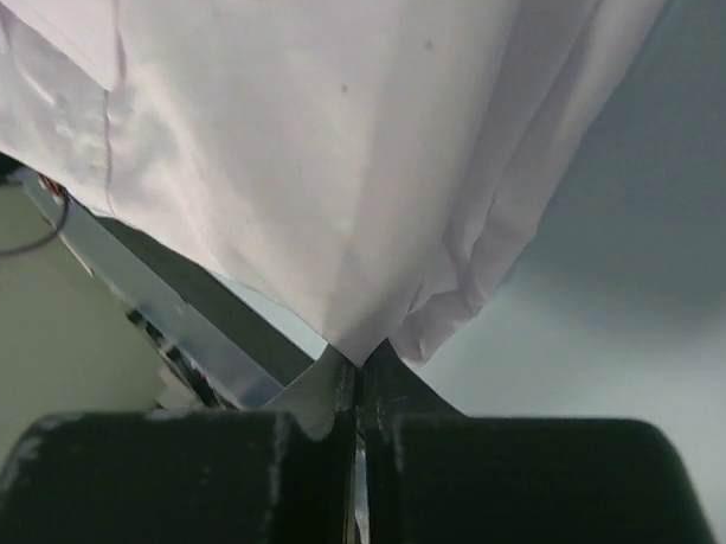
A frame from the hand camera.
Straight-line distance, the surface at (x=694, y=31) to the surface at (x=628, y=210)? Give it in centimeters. 3.9 cm
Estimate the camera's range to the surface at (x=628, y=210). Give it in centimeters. 10.6 cm
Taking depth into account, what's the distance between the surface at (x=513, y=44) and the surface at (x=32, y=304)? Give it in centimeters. 186.9 cm
